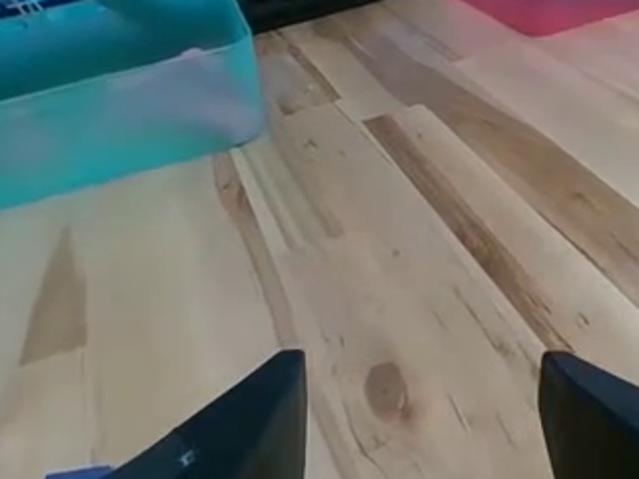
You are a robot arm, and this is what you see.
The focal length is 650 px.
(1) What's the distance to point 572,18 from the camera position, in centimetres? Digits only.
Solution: 48.7
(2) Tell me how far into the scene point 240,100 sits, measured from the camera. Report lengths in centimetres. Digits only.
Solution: 42.1
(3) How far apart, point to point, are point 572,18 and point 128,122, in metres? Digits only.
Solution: 0.333
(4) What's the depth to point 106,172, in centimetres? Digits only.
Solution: 42.9
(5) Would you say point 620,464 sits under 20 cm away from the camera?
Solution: yes
